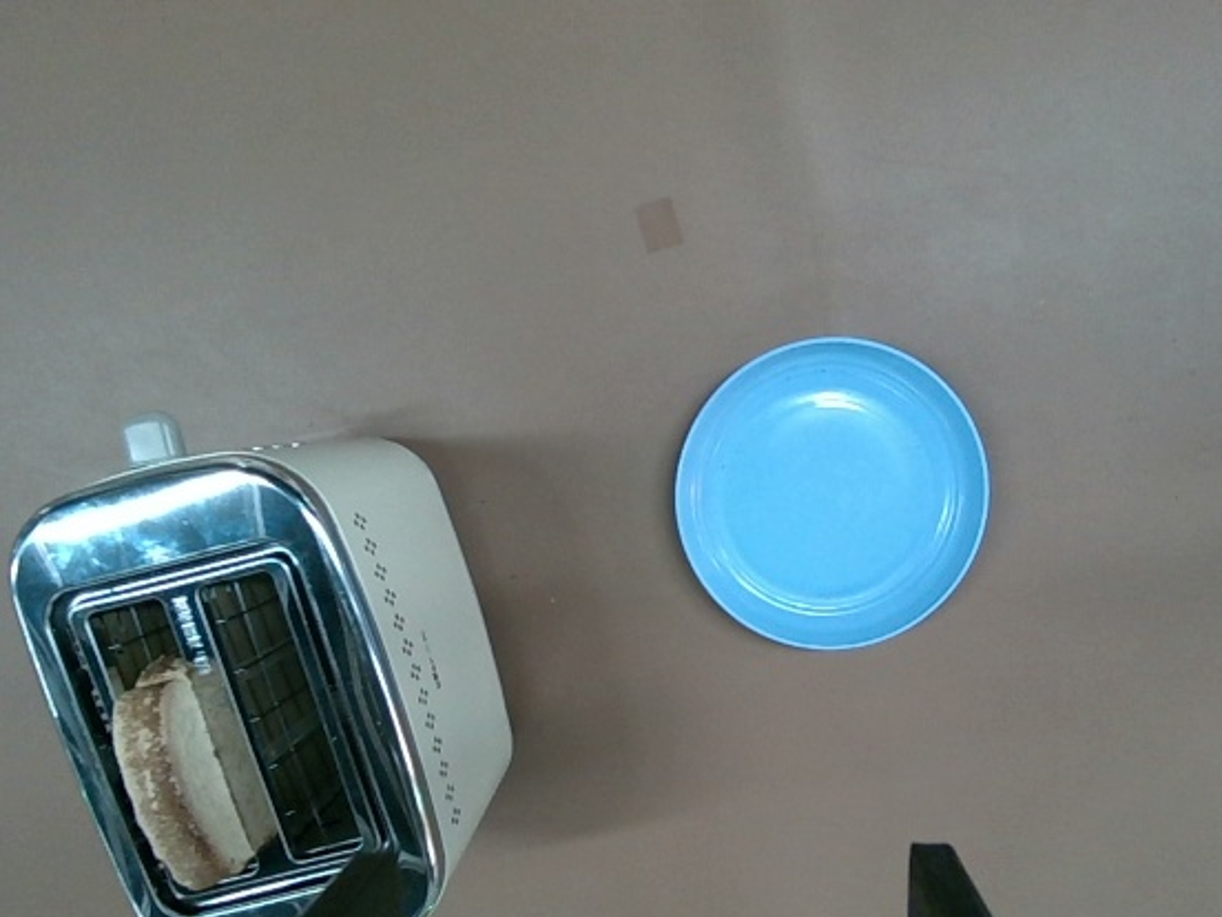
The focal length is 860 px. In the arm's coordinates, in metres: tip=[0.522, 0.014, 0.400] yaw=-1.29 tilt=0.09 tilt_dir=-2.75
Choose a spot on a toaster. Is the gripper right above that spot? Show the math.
Toaster: pixel (297, 565)
Where the gripper would land: (693, 531)
Offset right in the image ≈ -0.175 m
Offset up in the image ≈ 0.014 m (as if seen from straight overhead; perspective puts the point's pixel below the landing spot)
Image right, in the arm's axes = (cos(yaw), sin(yaw)) = (cos(-1.29), sin(-1.29)) = (0.277, -0.961)
Image up, in the arm's axes = (-sin(yaw), cos(yaw)) = (0.961, 0.277)
Move = offset right × image right + offset up × image up = -0.175 × (0.277, -0.961) + 0.014 × (0.961, 0.277) = (-0.035, 0.172) m
Goal = tip + move = (0.522, 0.014) + (-0.035, 0.172) = (0.487, 0.186) m
Length of the move = √((-0.035)² + 0.172²) = 0.176 m
Lined up (within 0.02 m)? 0.176 ≥ 0.02, so no
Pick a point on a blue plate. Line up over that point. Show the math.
Blue plate: pixel (833, 470)
Where the gripper would land: (693, 531)
Offset right in the image ≈ 0.092 m
Offset up in the image ≈ 0.036 m
Image right, in the arm's axes = (cos(yaw), sin(yaw)) = (cos(-1.29), sin(-1.29)) = (0.277, -0.961)
Image up, in the arm's axes = (-sin(yaw), cos(yaw)) = (0.961, 0.277)
Move = offset right × image right + offset up × image up = 0.092 × (0.277, -0.961) + 0.036 × (0.961, 0.277) = (0.060, -0.078) m
Goal = tip + move = (0.522, 0.014) + (0.060, -0.078) = (0.582, -0.064) m
Length of the move = √(0.060² + (-0.078)²) = 0.098 m
Lined up to begin with (within 0.02 m)? 0.098 ≥ 0.02, so no
